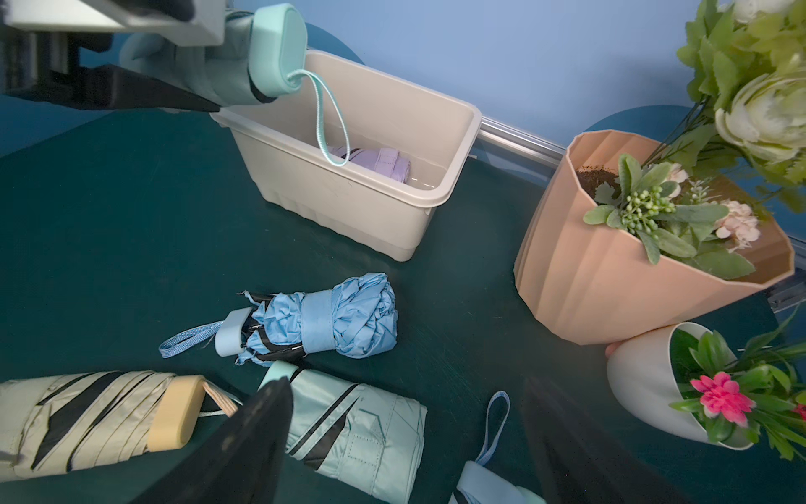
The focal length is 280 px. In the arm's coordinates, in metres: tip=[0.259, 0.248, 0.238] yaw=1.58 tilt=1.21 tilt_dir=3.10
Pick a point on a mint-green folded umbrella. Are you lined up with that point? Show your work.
Mint-green folded umbrella: at (270, 52)
Going straight down, the gripper lands at: (374, 474)
Gap right in the image ≈ -0.093 m
Gap up in the image ≈ 0.183 m
Image right, in the arm's axes = (cos(yaw), sin(yaw)) = (cos(1.58), sin(1.58)) = (-0.009, 1.000)
Image up, in the arm's axes = (-sin(yaw), cos(yaw)) = (-1.000, -0.009)
Move = gap right · image right + gap up · image up = -0.093 · (-0.009, 1.000) + 0.183 · (-1.000, -0.009) = (-0.182, -0.095) m
Target = tip + move = (0.259, 0.248) + (-0.182, -0.095) = (0.077, 0.153) m
Length of the move = √((-0.182)² + (-0.095)²) = 0.205 m
Lined up (within 0.02 m)? 0.205 ≥ 0.02, so no
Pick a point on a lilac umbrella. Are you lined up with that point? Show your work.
Lilac umbrella: at (379, 161)
Going straight down, the gripper lands at: (374, 474)
Gap right in the image ≈ -0.021 m
Gap up in the image ≈ 0.383 m
Image right, in the arm's axes = (cos(yaw), sin(yaw)) = (cos(1.58), sin(1.58)) = (-0.009, 1.000)
Image up, in the arm's axes = (-sin(yaw), cos(yaw)) = (-1.000, -0.009)
Move = gap right · image right + gap up · image up = -0.021 · (-0.009, 1.000) + 0.383 · (-1.000, -0.009) = (-0.383, -0.024) m
Target = tip + move = (0.259, 0.248) + (-0.383, -0.024) = (-0.124, 0.224) m
Length of the move = √((-0.383)² + (-0.024)²) = 0.384 m
Lined up (within 0.02 m)? 0.384 ≥ 0.02, so no
